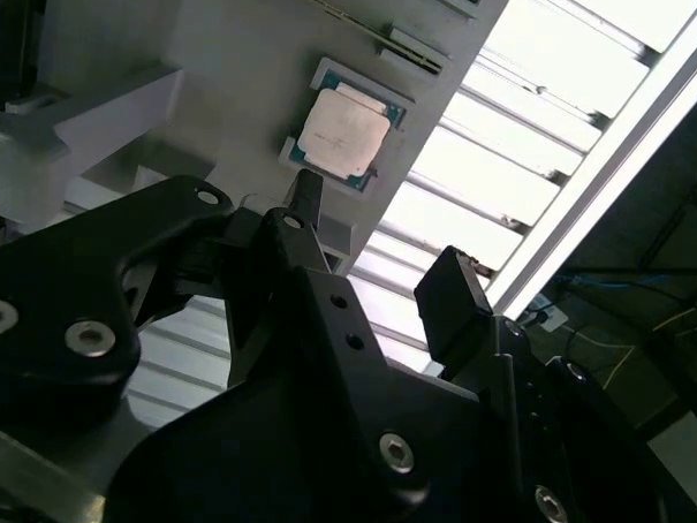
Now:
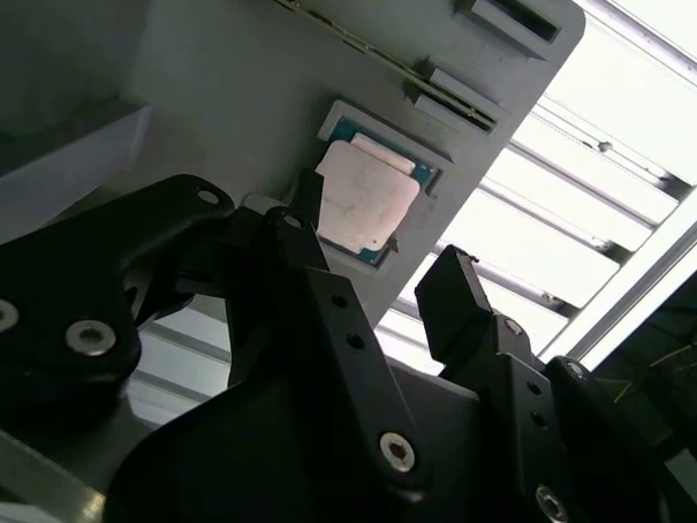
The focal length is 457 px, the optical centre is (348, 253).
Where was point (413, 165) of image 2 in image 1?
[384, 106]
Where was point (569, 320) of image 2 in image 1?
[523, 237]
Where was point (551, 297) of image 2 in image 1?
[509, 220]
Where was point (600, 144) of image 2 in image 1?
[538, 88]
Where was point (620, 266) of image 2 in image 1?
[560, 189]
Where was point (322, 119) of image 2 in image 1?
[312, 72]
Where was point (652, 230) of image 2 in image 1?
[583, 157]
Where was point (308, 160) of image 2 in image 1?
[303, 106]
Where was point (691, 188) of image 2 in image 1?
[610, 120]
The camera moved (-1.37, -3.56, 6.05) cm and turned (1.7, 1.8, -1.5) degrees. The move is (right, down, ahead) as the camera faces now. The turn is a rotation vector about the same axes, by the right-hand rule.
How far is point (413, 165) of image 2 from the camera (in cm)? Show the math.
Same point in image 1: (384, 106)
Lens distortion: small
With the camera's turn undone = (384, 106) rotated by (-1.7, -1.8, 1.5) degrees = (373, 122)
Disparity in y = 122 − 165 = -43 px
Pixels from centre = 122 − 253 = -131 px
Depth = (focal length × move down − pixels from centre × move ahead) / disparity = (457 × (-3.56) − (-131) × 6.05) / (-43) = (-1626.92 − (-792.55)) / (-43) = -834.37 / (-43) = 19.4 cm
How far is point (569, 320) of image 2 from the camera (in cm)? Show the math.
Same point in image 1: (523, 237)
Lens distortion: small
With the camera's turn undone = (523, 237) rotated by (-1.7, -1.8, 1.5) degrees = (507, 255)
Disparity in y = 255 − 320 = -65 px
Pixels from centre = 255 − 253 = 2 px
Depth = (focal length × move down − pixels from centre × move ahead) / disparity = (457 × (-3.56) − 2 × 6.05) / (-65) = (-1626.92 − 12.1) / (-65) = -1639.02 / (-65) = 25.2 cm
